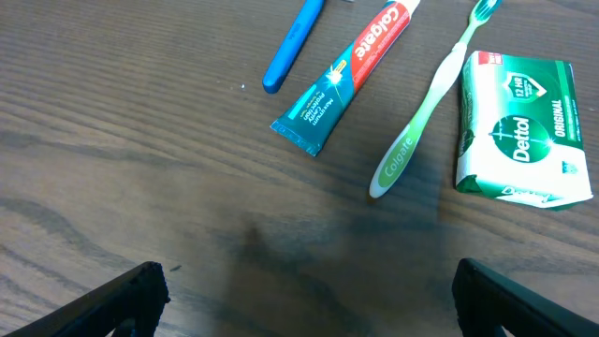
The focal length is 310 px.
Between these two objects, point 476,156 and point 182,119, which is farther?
point 182,119

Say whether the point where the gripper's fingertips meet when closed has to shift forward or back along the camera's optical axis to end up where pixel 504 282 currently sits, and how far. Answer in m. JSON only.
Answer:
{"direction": "back", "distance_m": 0.021}

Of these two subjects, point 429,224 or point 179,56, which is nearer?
point 429,224

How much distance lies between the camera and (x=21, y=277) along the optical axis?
167 millimetres

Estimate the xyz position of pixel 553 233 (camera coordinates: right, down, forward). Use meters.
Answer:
(0.136, 0.035, 0.162)

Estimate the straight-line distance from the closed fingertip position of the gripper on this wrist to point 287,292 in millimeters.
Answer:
70

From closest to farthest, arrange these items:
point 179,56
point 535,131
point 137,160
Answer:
point 535,131 → point 137,160 → point 179,56

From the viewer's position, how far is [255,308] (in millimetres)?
155

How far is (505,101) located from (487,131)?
0.88 inches

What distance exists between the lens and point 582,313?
0.482 ft

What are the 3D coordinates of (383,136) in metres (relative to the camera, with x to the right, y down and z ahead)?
(0.051, -0.021, 0.191)

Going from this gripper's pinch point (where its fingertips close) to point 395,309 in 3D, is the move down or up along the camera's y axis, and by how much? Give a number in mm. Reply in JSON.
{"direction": "down", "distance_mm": 37}

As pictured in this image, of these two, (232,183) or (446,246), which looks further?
(232,183)

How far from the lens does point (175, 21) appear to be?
0.788ft

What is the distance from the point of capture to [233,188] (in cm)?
18.2

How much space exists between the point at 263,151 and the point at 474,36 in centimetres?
17.4

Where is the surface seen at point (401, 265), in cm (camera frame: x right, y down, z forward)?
(5.3, 5.1, 16.0)

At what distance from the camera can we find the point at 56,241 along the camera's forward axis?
174 mm

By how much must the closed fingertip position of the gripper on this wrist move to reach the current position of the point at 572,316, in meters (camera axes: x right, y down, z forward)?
(0.055, -0.004, -0.035)

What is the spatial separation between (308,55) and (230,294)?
6.49 inches

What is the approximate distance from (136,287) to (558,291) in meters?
0.189

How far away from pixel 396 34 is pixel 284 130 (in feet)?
0.342

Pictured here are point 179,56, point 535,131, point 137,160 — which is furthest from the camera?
point 179,56

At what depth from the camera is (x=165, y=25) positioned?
0.239 meters

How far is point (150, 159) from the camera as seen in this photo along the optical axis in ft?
0.631

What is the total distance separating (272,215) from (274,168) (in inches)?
1.14

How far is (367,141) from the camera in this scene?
7.46 inches
